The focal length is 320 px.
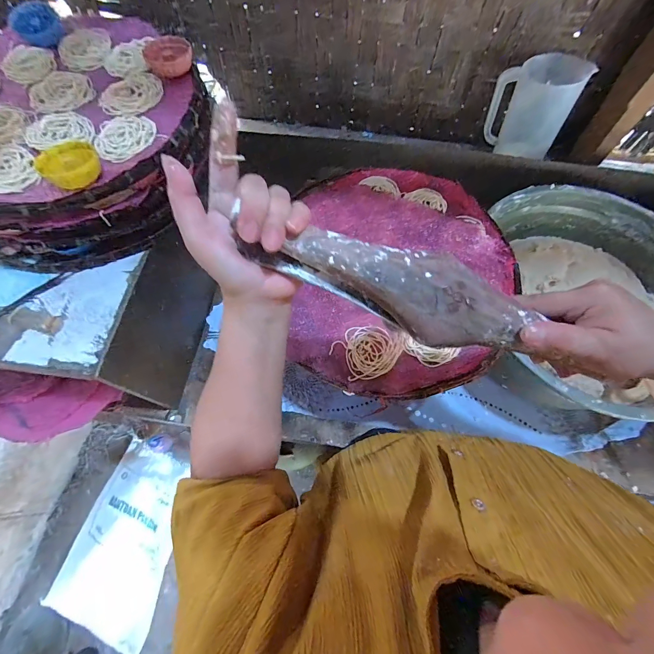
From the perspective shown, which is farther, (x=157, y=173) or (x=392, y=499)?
(x=157, y=173)

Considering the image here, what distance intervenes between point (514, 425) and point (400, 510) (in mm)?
424

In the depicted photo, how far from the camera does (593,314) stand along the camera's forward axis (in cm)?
23.1

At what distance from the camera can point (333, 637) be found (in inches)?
6.93

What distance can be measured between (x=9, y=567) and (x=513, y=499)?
5.106 feet

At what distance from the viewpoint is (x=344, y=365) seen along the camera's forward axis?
40.6cm

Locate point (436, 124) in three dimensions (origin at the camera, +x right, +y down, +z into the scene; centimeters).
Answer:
(25.0, -46.5, 73.4)

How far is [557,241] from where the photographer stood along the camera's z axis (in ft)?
2.075

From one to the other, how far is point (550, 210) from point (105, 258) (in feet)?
2.545

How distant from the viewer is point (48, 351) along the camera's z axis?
384 millimetres

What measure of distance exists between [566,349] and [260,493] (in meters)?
0.259

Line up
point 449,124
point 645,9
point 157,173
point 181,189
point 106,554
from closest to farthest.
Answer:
point 181,189 → point 157,173 → point 645,9 → point 449,124 → point 106,554

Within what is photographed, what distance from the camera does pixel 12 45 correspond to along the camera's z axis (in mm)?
451

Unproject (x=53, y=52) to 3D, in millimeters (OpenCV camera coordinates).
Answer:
(-387, -388, 452)

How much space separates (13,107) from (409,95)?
2.235 feet

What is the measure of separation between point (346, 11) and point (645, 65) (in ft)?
1.686

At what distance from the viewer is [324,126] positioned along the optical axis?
76.7cm

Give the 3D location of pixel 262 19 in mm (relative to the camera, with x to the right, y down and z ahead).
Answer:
(-123, -586, 609)

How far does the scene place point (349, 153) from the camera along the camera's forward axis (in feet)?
2.598

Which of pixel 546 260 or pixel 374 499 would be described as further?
pixel 546 260

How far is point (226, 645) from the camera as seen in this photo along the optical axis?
174 millimetres

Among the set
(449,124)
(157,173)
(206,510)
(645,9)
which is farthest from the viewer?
(449,124)

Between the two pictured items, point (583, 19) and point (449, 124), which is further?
point (449, 124)
